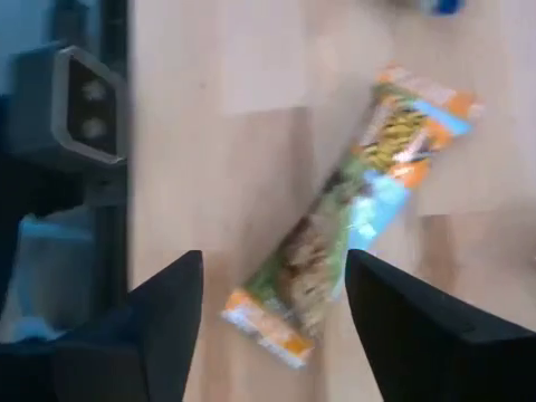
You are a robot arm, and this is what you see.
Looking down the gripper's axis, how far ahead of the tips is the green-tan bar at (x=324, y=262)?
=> Approximately 1.5in.
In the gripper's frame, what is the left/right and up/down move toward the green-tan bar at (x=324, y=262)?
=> Aligning the claw with the green-tan bar at (x=324, y=262) in the gripper frame takes 1.0in right and 0.9in down.
